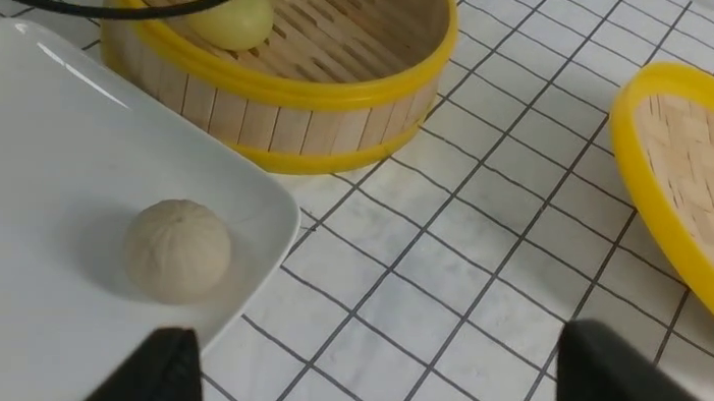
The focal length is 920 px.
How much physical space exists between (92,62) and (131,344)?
18.5cm

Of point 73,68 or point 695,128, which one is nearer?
point 73,68

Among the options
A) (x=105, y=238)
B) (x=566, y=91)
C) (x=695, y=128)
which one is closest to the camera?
(x=105, y=238)

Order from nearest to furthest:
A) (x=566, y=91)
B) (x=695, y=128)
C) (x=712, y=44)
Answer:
(x=695, y=128) → (x=566, y=91) → (x=712, y=44)

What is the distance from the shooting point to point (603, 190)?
1.964ft

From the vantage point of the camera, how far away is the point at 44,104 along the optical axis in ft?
1.730

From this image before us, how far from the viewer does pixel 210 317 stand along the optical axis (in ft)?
1.474

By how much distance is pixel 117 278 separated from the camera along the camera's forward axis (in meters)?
0.459

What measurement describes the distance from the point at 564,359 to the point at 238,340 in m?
0.357

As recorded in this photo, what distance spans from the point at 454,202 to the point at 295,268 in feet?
0.386

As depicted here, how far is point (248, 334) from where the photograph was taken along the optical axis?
46.1 centimetres

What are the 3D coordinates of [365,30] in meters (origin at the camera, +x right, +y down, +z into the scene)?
(0.005, -0.114, 0.611)

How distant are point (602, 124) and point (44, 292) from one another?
39.3cm

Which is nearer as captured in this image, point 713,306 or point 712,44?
point 713,306

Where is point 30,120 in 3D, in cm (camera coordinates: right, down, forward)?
(-18.4, -4.5, 51.7)

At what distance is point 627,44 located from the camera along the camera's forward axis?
73.2cm

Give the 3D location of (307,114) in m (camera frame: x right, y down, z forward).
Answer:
(-0.028, -0.048, 0.510)

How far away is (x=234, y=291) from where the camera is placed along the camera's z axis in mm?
458

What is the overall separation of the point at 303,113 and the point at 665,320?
23.6 centimetres

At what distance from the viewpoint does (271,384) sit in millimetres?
444

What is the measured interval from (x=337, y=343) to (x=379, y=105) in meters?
0.140

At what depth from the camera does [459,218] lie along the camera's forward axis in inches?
21.68
